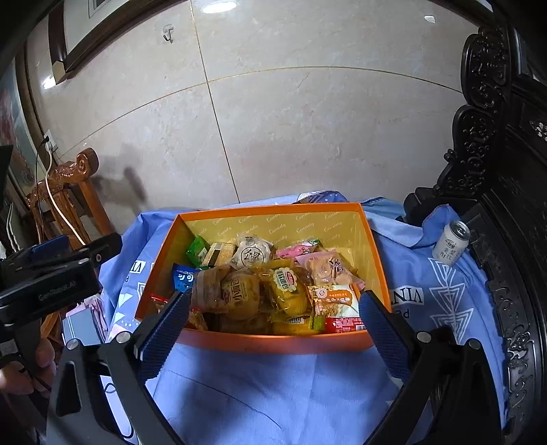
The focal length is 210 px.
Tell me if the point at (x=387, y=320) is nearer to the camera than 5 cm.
No

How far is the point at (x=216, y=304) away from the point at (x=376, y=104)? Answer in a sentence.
Measured in 3D, the distance from the point at (x=216, y=304) to the point at (x=376, y=104) is 43.0 cm.

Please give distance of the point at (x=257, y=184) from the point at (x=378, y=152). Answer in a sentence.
The Euclidean distance from the point at (x=257, y=184) to the point at (x=378, y=152) measures 27.3 cm.

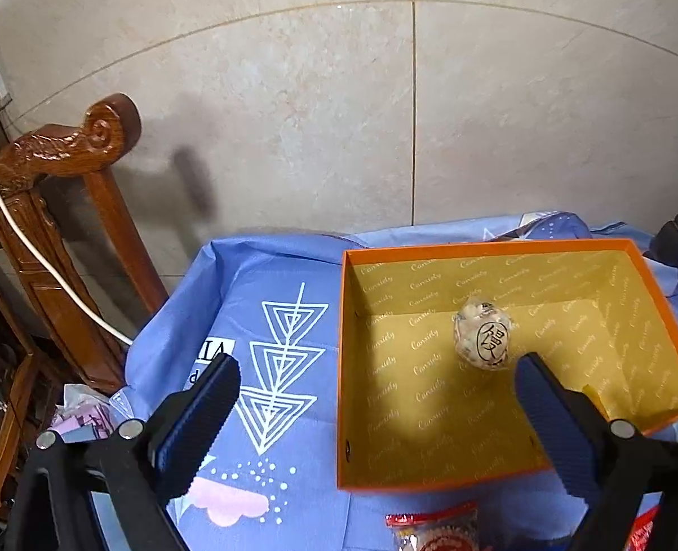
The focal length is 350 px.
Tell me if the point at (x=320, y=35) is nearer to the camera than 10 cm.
No

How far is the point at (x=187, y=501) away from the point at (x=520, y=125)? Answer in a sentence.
Measured in 3D, the distance from the point at (x=187, y=501) to the point at (x=520, y=125) is 56.0 cm.

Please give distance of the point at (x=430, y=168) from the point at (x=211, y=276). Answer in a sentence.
The Euclidean distance from the point at (x=430, y=168) to the point at (x=211, y=276) measures 31.2 cm.

